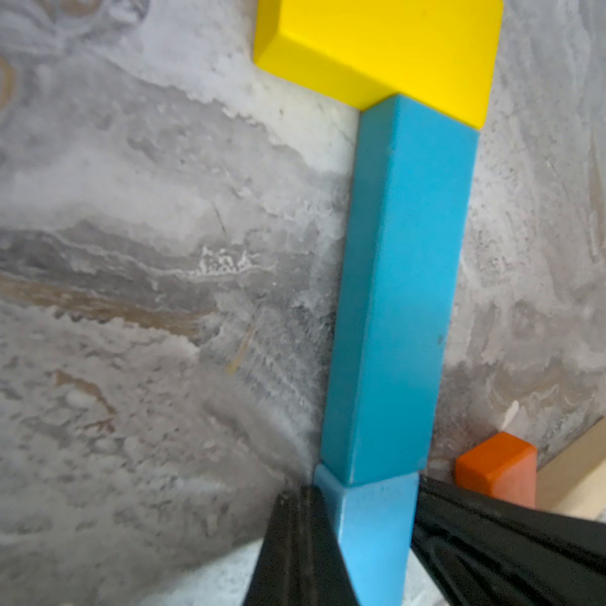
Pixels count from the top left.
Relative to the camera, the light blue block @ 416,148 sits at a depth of 0.079 meters.
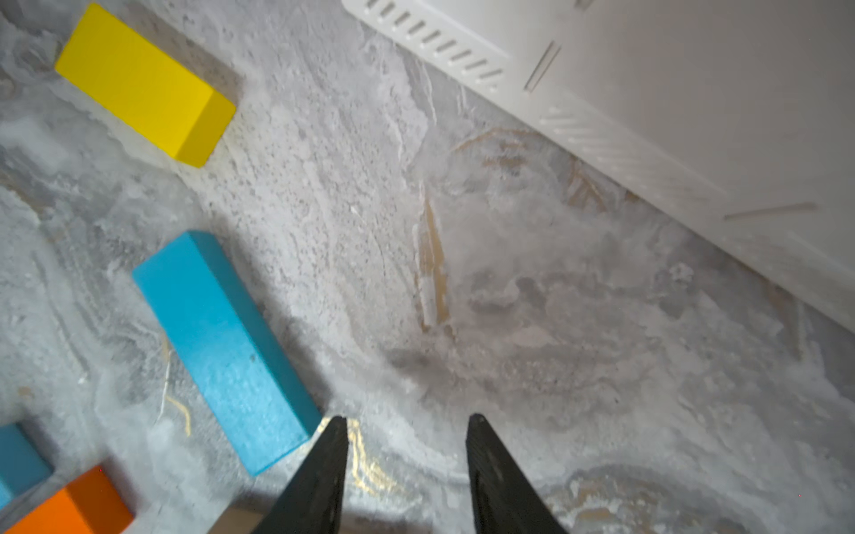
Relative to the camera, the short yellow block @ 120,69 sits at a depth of 0.116 meters.
